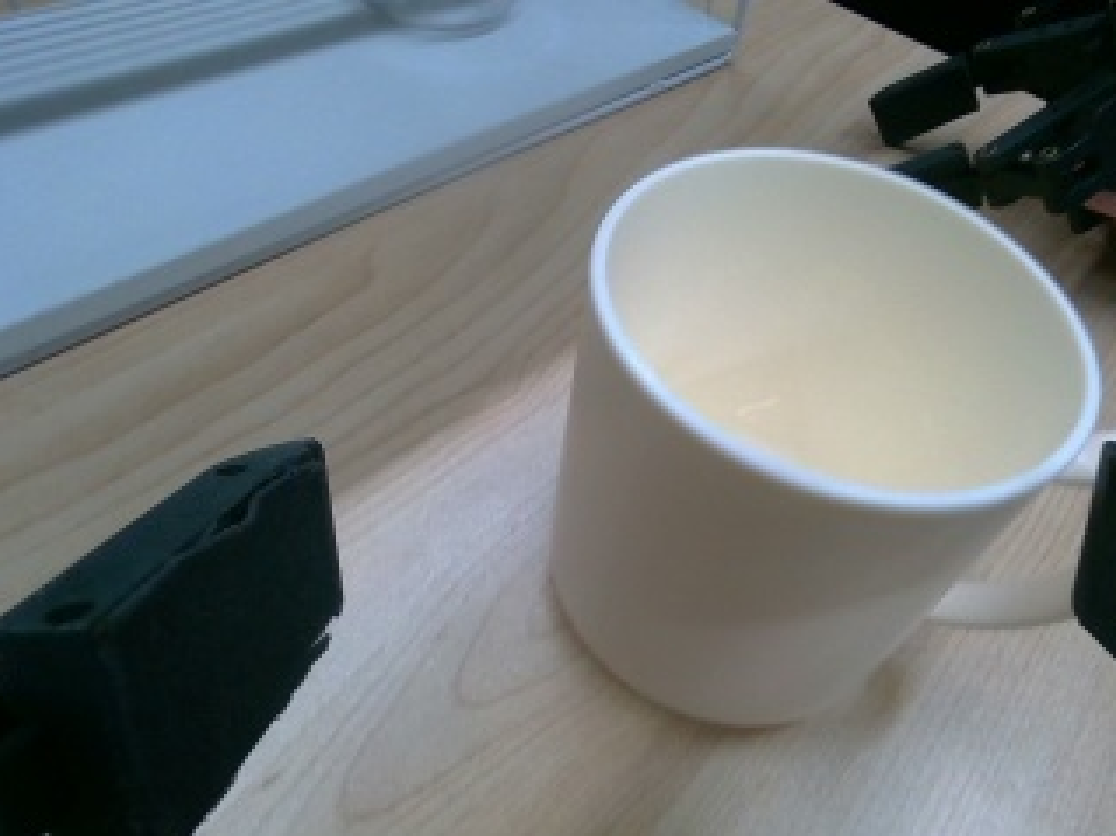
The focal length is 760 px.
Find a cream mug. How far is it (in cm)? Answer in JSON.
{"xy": [834, 397], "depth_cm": 17.9}
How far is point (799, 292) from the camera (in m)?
0.17
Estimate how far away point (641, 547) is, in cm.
12.8
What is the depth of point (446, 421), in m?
0.21
